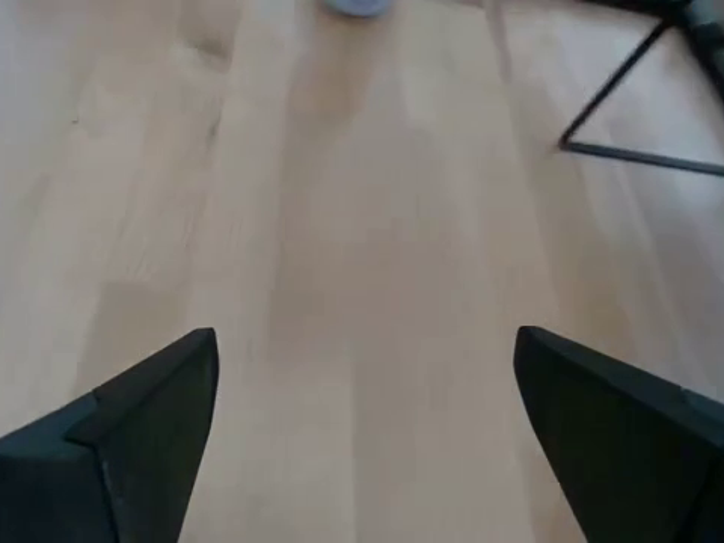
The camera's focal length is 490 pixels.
From the camera, how far is point column 445, row 67?
A: 20.7 centimeters B: 44.0 centimeters C: 30.2 centimeters
B
please estimate depth for point column 309, row 359
A: 26.9 centimeters B: 12.9 centimeters
A
Is the distance from the camera to point column 127, row 33 smaller than the distance from the camera to point column 110, row 211?
A: No B: Yes
A
